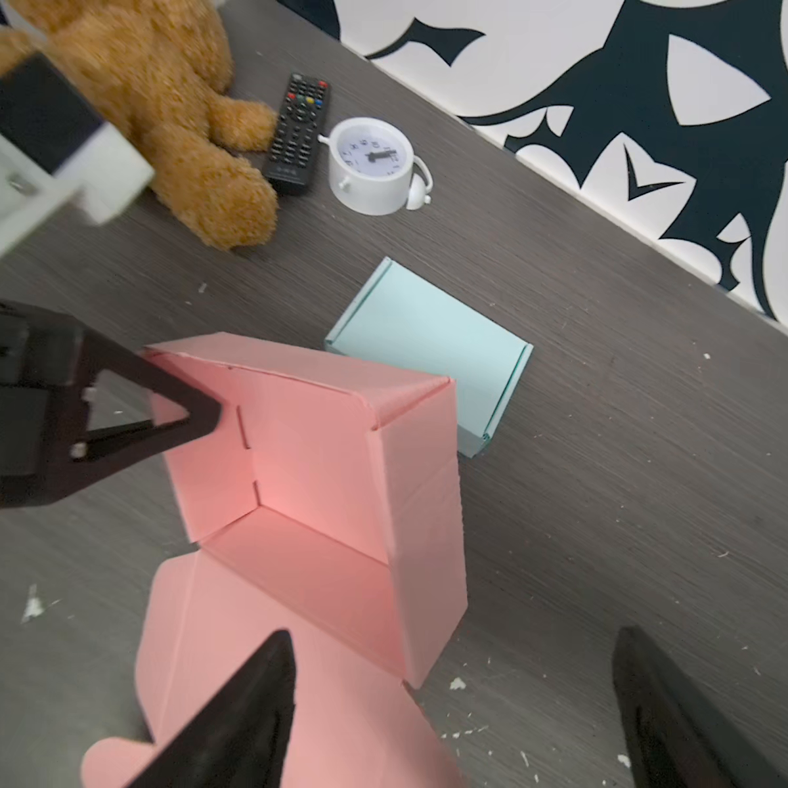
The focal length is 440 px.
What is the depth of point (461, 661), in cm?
32.5
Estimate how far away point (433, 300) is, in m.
0.396
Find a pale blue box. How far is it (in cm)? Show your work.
Position in the image: (431, 327)
Opposite edges: (354, 297), (505, 407)
Size in the image = sqrt((505 - 354)^2 + (407 - 297)^2) = 187 px
Actual size: about 15.5 cm
Distance = focal length * actual size / size in the image = 440 * 15.5 / 187 = 36.5 cm
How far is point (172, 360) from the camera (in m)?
0.216
